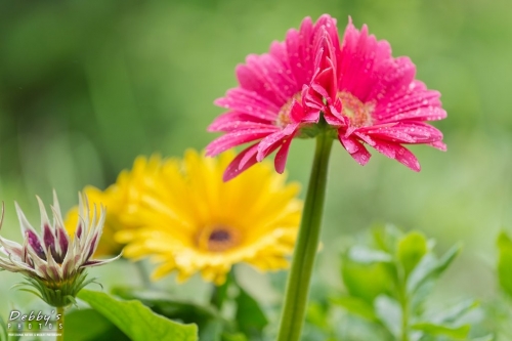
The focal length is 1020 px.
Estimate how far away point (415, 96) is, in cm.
40.1
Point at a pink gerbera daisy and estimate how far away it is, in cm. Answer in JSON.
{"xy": [271, 99], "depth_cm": 42.2}
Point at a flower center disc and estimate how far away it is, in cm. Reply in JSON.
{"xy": [218, 239], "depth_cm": 54.6}
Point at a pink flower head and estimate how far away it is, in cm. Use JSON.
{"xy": [331, 92], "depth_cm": 38.3}
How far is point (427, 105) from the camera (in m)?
0.40
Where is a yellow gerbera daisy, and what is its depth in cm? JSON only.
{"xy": [214, 218], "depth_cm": 55.1}
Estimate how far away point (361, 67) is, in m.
0.40
